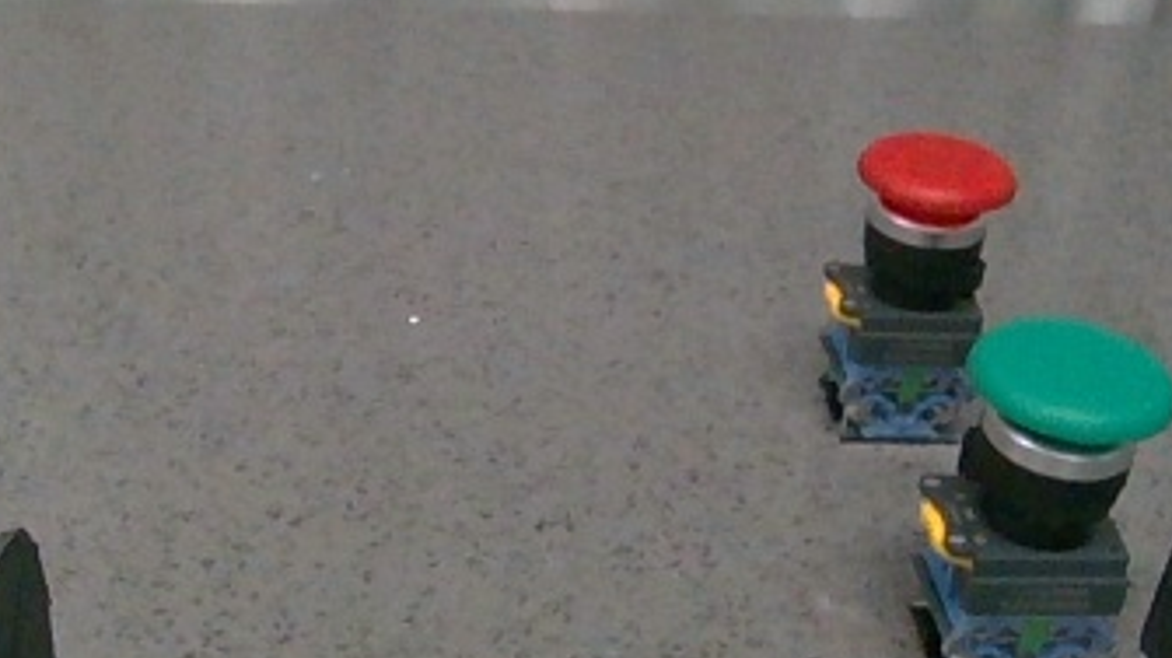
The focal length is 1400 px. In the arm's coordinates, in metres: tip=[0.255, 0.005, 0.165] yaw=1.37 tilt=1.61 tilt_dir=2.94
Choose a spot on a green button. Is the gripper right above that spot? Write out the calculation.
Green button: pixel (1040, 516)
Going straight down, the gripper lands: below the picture
Error right in the picture ≈ 0.105 m
Error up in the picture ≈ 0.134 m
Picture right, in the arm's axes = (cos(yaw), sin(yaw)) = (cos(1.37), sin(1.37)) = (0.199, 0.980)
Picture up, in the arm's axes = (-sin(yaw), cos(yaw)) = (-0.980, 0.199)
Move = error right * picture right + error up * picture up = 0.105 * (0.199, 0.980) + 0.134 * (-0.980, 0.199) = (-0.110, 0.130) m
New position = tip + move = (0.255, 0.005) + (-0.110, 0.130) = (0.145, 0.135) m
Distance to move = sqrt((-0.110)^2 + 0.130^2) = 0.170 m
Lined up (within 0.02 m)? 0.170 >= 0.02, so no
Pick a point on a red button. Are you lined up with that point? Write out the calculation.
Red button: pixel (928, 264)
Going straight down, the gripper lands: below the picture
Error right in the picture ≈ 0.109 m
Error up in the picture ≈ 0.224 m
Picture right, in the arm's axes = (cos(yaw), sin(yaw)) = (cos(1.37), sin(1.37)) = (0.199, 0.980)
Picture up, in the arm's axes = (-sin(yaw), cos(yaw)) = (-0.980, 0.199)
Move = error right * picture right + error up * picture up = 0.109 * (0.199, 0.980) + 0.224 * (-0.980, 0.199) = (-0.198, 0.151) m
New position = tip + move = (0.255, 0.005) + (-0.198, 0.151) = (0.057, 0.156) m
Distance to move = sqrt((-0.198)^2 + 0.151^2) = 0.249 m
Lined up (within 0.02 m)? 0.249 >= 0.02, so no
